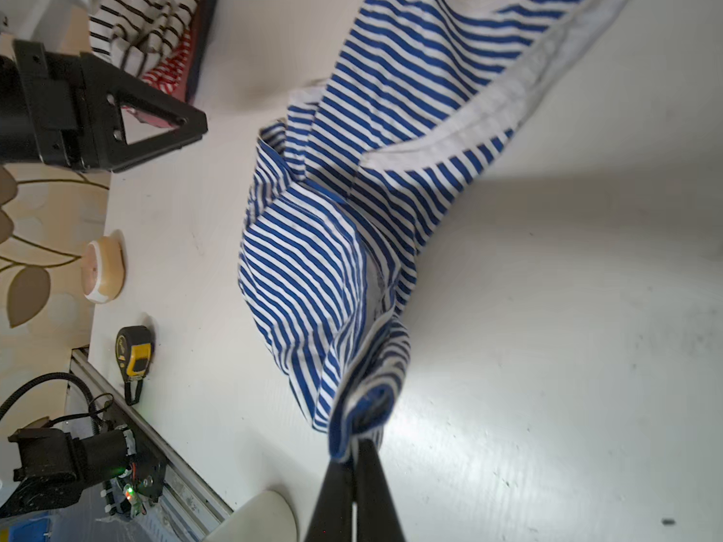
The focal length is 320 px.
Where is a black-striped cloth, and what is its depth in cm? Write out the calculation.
Pixel: (140, 24)
Edges: (90, 35), (183, 35)
Size in the image = 183 - 90 = 93 px
Real size ≈ 12.2 cm
Depth = focal length × real size / size in the image = 320 × 12.2 / 93 = 42.0 cm
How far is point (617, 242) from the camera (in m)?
0.19
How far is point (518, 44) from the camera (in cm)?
22.2
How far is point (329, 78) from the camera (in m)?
0.31
